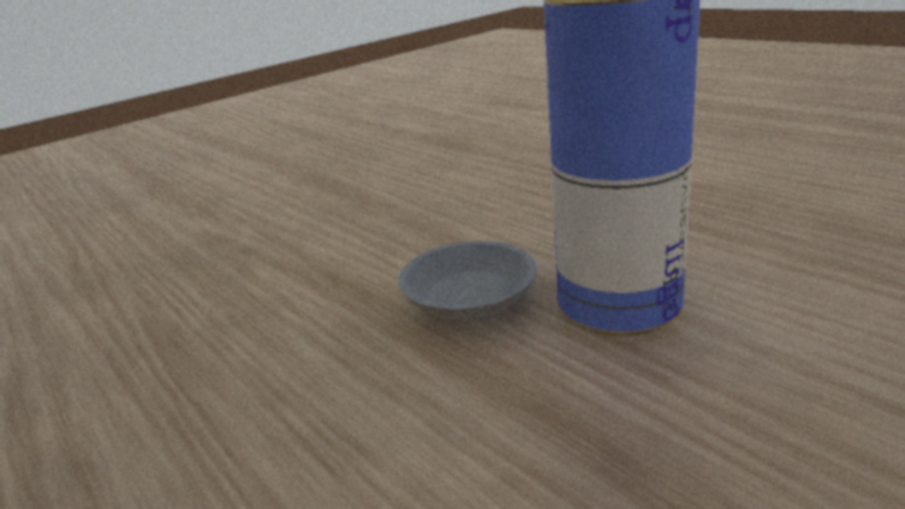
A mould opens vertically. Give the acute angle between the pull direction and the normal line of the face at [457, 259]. roughly 51°
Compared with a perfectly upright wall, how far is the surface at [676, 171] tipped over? roughly 0°
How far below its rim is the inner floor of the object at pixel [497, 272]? roughly 0.4 inches
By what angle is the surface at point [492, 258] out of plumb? roughly 38°
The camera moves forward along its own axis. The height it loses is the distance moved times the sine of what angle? roughly 27°
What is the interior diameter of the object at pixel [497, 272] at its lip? roughly 2.2 inches
